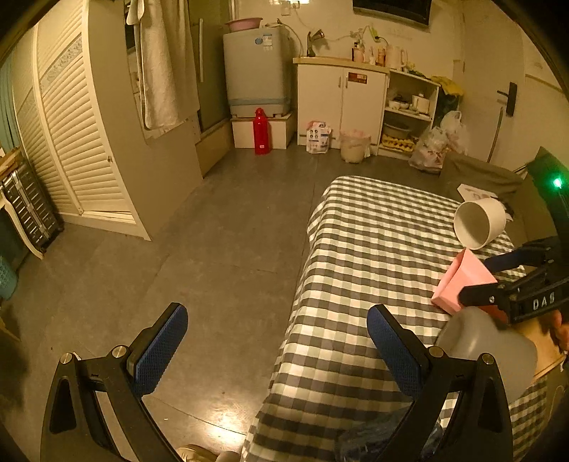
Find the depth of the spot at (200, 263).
90.1 cm

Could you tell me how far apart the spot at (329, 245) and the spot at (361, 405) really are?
17.5 cm

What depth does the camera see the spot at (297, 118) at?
175.9 cm

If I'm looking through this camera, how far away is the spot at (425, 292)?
19.5 cm

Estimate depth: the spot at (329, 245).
25.0 cm

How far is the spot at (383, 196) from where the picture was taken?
32.3 cm

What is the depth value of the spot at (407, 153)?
156.1 cm

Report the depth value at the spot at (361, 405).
12.7 cm

